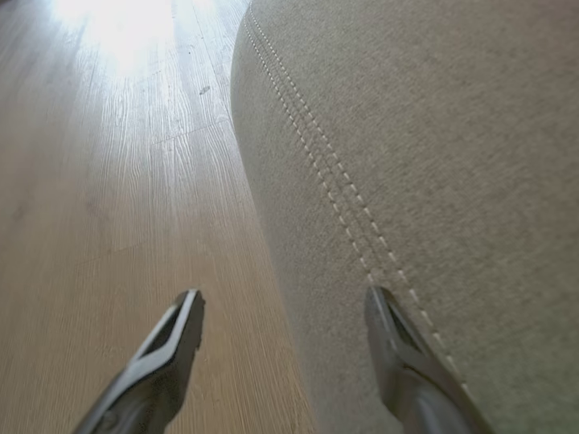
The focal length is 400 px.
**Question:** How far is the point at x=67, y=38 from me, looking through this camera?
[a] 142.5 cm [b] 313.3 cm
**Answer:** [a] 142.5 cm

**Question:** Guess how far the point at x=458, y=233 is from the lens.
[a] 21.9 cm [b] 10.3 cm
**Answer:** [b] 10.3 cm

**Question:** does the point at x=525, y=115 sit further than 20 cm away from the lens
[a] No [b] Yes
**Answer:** [a] No

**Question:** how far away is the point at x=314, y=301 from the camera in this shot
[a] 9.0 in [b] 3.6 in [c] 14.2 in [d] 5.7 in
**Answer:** [d] 5.7 in

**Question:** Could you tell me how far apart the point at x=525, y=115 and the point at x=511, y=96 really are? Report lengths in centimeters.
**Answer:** 1.0 cm

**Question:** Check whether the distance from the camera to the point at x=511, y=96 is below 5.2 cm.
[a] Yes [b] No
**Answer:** [b] No

